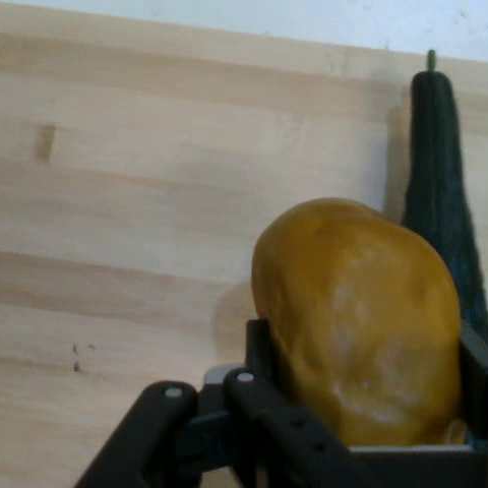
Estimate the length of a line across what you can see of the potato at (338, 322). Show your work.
True size ~ 5.1 cm
Opposite edges: (269, 325), (460, 318)
Apparent size = sqrt((460 - 269)**2 + (325 - 318)**2) = 191 px
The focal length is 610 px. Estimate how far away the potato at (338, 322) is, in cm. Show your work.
Distance = focal length * true size / apparent size = 610 * 5.1 / 191 = 16.3 cm
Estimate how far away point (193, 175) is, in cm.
30.6
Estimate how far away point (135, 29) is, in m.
0.33
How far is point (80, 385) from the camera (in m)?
0.27
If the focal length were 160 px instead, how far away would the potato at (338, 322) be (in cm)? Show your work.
Distance = focal length * true size / apparent size = 160 * 5.1 / 191 = 4.3 cm
